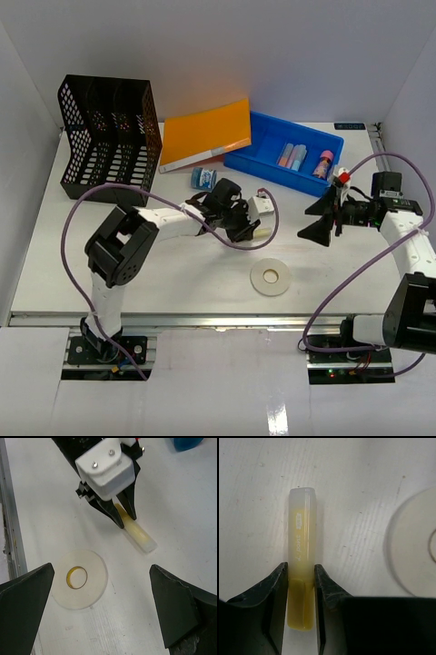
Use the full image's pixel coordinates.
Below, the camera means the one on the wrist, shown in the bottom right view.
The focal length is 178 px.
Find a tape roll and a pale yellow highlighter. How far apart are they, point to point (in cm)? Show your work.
Tape roll: at (419, 543), depth ≈ 15.8 cm
Pale yellow highlighter: at (302, 542), depth ≈ 14.3 cm
Offset in the image plane ≈ 10.5 cm
Depth offset = 15.8 - 14.3 = 1.5 cm
Straight-line distance = √(offset in the image plane² + depth offset²) = √(10.5² + 1.5²) = 10.6 cm
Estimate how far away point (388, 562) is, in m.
0.165
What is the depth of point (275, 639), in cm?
8.7
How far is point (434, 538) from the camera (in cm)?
16.2
